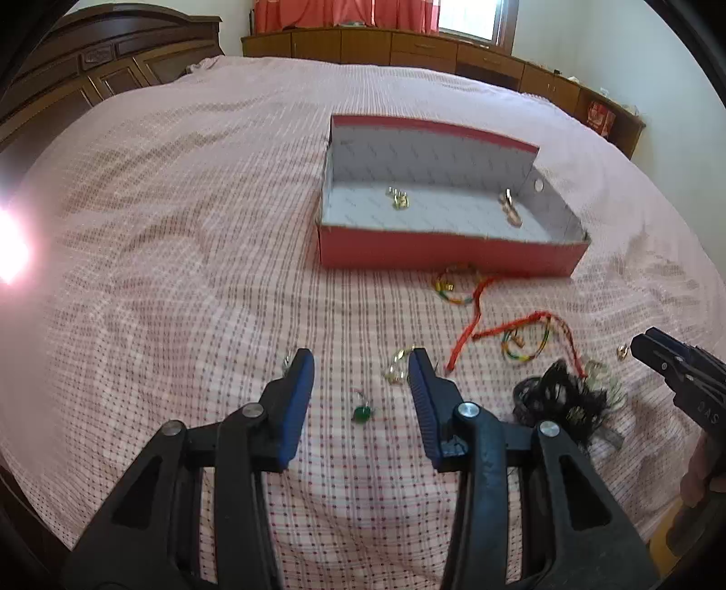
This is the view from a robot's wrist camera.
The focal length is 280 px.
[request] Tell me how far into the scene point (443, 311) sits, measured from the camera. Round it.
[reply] 8 in.
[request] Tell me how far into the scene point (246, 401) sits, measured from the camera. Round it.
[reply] 6 in.
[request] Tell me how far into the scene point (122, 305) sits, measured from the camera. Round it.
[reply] 8 in.
